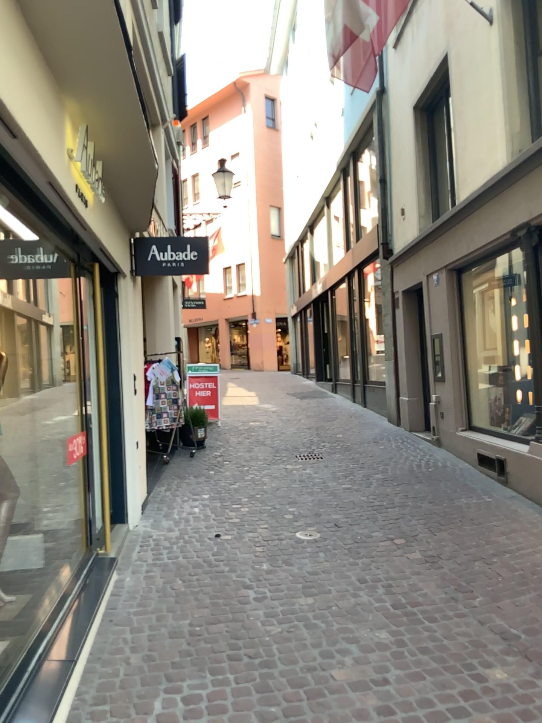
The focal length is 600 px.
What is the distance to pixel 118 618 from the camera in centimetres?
356

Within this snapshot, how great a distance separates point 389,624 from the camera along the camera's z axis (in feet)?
11.5

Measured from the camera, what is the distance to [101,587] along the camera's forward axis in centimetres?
393

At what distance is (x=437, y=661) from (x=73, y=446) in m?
2.44

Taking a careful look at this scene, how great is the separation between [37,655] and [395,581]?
7.72ft

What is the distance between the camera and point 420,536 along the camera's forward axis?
4969 millimetres

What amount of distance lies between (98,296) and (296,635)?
9.21 feet

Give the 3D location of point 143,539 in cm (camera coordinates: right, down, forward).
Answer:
(-105, 147, 491)

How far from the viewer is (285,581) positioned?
4094mm

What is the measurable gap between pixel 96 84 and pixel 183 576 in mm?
3120

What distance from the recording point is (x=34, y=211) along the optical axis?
3.29 m

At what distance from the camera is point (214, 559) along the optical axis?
449cm

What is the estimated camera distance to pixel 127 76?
2.93 metres

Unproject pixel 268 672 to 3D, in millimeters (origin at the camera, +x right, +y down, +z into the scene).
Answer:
(-20, 1559, 2996)

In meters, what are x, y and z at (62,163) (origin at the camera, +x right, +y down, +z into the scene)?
(-1.01, -0.94, 2.90)

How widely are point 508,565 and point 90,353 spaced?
11.2ft

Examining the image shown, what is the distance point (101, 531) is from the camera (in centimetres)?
440
